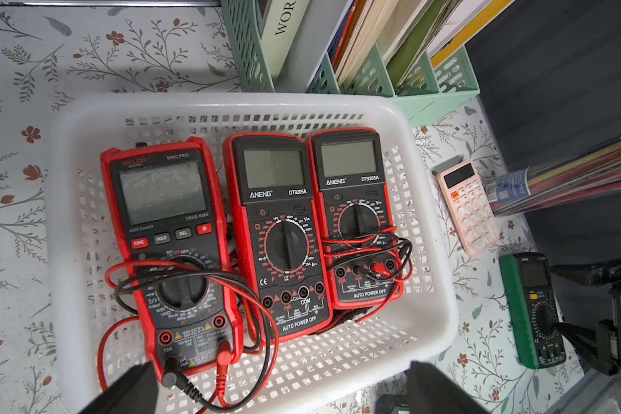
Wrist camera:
Operator: Is the white perforated plastic basket at [328, 364] down or up from the red meter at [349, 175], going by the image?
[1] down [2] up
Robot: 1
Operator: Quick question: if the gripper goes left, does it move away from the white perforated plastic basket at [328, 364]?
[1] No [2] Yes
Robot: 2
Operator: Down or up in the picture: which way must the white perforated plastic basket at [328, 364] go to end up at the red-and-black multimeter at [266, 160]?
[1] up [2] down
Robot: 1
Operator: As pictured, is the red meter to the right or the left of the gripper fingers?
[1] right [2] left
Robot: 1
Operator: moving the red-and-black multimeter right: does that increase its distance from the gripper?
[1] No [2] Yes
Robot: 1
